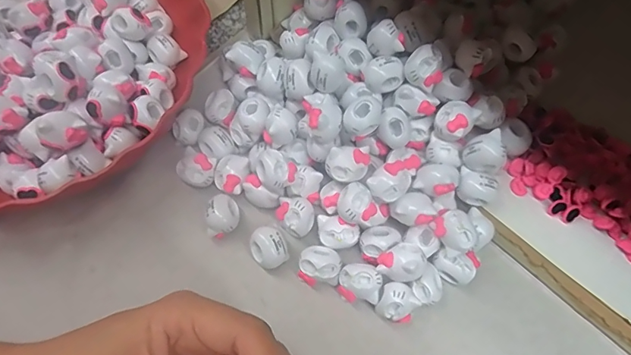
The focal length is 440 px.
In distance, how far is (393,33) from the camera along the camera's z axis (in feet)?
0.879

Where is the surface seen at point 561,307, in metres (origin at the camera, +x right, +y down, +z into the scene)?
(0.152, 0.081, 0.275)

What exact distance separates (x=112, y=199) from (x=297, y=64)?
0.493 feet

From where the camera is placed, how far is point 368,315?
0.267 m

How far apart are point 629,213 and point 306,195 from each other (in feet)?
0.649

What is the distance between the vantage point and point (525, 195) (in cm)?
28.8

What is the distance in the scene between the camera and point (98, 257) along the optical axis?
27.8 cm

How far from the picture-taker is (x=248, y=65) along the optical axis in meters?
0.306

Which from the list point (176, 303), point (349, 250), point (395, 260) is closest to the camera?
point (176, 303)

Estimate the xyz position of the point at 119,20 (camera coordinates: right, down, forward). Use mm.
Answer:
(-136, -108, 307)

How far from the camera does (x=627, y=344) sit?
25.4cm

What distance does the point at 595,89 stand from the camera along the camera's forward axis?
13.37 inches

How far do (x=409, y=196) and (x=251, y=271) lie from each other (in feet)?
0.353

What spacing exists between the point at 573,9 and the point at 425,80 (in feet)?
0.554

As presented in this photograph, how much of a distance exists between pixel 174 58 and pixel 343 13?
12.7 centimetres

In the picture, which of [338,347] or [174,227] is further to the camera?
[174,227]

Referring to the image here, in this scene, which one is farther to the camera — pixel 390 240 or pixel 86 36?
pixel 86 36

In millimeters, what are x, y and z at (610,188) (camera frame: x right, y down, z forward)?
(185, 7, 279)

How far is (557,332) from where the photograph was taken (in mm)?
268

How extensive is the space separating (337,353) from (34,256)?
19.6cm

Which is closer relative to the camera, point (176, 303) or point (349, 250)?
point (176, 303)

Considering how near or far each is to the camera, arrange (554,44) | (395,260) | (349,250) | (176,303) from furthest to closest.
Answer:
(554,44) → (349,250) → (395,260) → (176,303)

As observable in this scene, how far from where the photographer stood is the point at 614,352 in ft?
0.868
